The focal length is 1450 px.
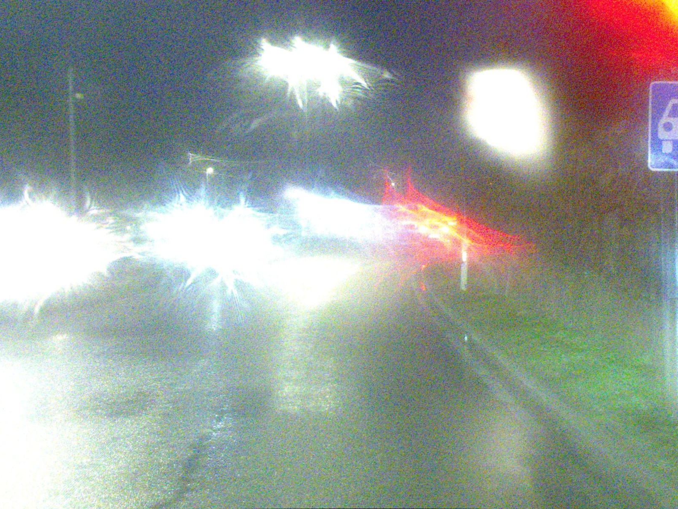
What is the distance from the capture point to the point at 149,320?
73.9 ft

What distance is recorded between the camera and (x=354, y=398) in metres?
12.9

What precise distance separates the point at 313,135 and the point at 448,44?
46.5 meters

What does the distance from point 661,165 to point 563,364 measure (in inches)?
187

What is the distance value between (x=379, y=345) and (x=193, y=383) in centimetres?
468

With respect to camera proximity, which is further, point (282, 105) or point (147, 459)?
point (282, 105)

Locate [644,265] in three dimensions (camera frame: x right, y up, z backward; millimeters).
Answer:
(2061, -76, -9785)

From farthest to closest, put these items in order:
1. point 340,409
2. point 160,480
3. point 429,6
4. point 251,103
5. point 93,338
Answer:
1. point 251,103
2. point 429,6
3. point 93,338
4. point 340,409
5. point 160,480

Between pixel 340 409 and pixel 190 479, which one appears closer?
pixel 190 479

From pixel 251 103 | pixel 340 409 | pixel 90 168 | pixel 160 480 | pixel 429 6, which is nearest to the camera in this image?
pixel 160 480

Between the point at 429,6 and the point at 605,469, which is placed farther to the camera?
the point at 429,6

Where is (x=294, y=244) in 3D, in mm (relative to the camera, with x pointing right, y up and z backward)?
(-2151, 488, -70764)

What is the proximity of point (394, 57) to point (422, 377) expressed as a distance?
35.9 ft

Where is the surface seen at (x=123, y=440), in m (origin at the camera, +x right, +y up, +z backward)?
(-1.51, -1.29, -10.20)

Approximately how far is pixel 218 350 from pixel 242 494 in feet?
30.7

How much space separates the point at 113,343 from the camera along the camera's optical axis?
61.1 ft

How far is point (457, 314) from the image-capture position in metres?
24.7

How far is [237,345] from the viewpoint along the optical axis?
58.9 feet

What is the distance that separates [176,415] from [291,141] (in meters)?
59.5

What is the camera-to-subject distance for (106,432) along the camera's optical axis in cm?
1066

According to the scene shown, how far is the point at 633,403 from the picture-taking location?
35.7ft

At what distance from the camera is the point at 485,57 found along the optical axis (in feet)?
79.7

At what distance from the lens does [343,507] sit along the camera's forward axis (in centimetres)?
798
